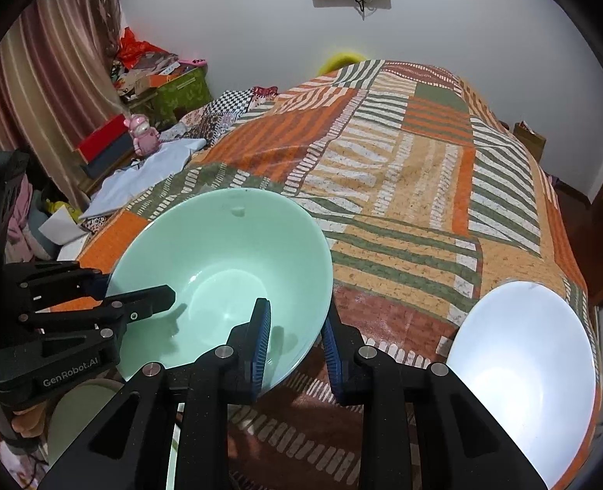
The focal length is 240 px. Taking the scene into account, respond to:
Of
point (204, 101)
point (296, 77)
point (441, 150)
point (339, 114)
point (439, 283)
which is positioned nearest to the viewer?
point (439, 283)

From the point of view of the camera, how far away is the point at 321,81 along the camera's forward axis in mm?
458

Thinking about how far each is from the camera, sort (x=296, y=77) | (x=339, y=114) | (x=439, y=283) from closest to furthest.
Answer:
(x=439, y=283)
(x=339, y=114)
(x=296, y=77)

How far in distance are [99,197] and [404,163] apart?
0.89 meters

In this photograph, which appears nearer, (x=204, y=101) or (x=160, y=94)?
(x=160, y=94)

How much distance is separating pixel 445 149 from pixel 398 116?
0.10 meters

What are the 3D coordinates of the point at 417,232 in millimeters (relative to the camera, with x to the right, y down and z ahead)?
(104, -11, 198)

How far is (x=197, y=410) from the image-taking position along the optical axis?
0.05 metres

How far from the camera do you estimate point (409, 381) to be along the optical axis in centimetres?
6.5

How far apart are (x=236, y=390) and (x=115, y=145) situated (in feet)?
3.85

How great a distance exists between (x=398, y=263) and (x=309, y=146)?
0.19 meters

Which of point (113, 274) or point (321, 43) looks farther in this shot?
point (321, 43)

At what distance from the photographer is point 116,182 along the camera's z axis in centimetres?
63.8

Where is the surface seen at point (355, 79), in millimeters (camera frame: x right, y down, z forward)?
(117, -348, 408)

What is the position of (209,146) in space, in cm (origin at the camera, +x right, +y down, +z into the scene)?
(-34.6, -37.7, 81.0)

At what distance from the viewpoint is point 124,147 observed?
80.7 cm

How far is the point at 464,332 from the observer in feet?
0.31

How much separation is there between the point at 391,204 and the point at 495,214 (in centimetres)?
13.7

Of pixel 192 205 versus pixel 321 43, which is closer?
pixel 192 205

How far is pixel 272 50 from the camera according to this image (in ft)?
3.60

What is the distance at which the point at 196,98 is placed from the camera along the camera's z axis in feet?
4.22

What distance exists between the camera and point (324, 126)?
1.030 ft
